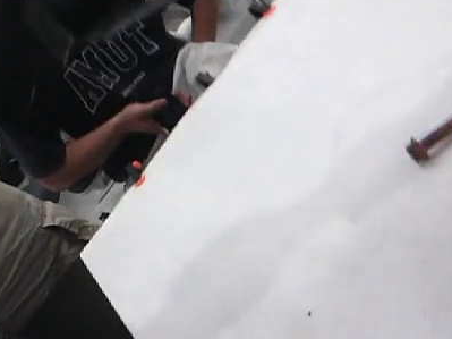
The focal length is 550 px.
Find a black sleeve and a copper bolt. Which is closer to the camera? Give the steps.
Black sleeve: pixel (37, 149), depth ≈ 111.2 cm
Copper bolt: pixel (418, 150), depth ≈ 38.8 cm
Comparison: 38.8 < 111.2
Answer: copper bolt
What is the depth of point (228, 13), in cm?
227.7
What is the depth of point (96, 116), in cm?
115.5
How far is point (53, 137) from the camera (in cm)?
113.0
